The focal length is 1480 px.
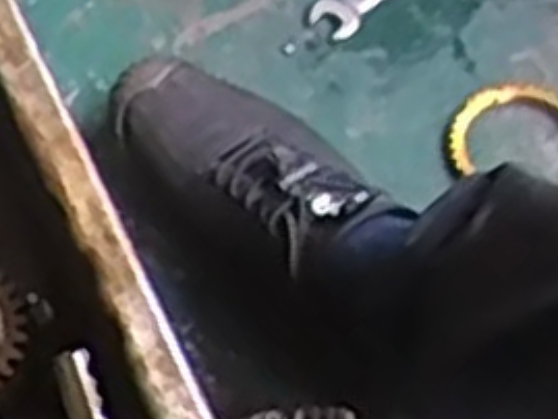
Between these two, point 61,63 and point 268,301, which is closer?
point 268,301

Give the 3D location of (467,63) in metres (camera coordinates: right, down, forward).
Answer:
(0.103, -0.081, 0.829)

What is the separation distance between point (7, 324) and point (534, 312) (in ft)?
0.961

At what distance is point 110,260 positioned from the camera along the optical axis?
647 mm

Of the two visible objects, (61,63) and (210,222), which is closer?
(210,222)

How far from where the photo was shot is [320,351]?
68.1 cm

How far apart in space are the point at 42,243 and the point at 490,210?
262 millimetres

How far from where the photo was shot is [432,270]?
0.582 m

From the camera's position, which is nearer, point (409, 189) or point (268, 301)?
point (268, 301)

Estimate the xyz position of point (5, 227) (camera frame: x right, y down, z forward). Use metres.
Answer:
(-0.139, 0.009, 0.746)

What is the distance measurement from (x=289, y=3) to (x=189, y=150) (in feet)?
0.467

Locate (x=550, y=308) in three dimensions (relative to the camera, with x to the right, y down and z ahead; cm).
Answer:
(8.8, 3.2, 49.3)

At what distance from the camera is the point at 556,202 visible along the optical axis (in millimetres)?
523

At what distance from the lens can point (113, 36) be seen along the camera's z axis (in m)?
0.805

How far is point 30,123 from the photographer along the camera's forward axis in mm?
672

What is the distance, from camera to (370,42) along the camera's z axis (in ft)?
2.707

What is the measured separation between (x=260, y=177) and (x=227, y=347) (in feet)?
0.313

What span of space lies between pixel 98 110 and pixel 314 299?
0.584 feet

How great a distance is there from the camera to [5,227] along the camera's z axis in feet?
2.448

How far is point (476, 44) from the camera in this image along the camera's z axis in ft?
2.732
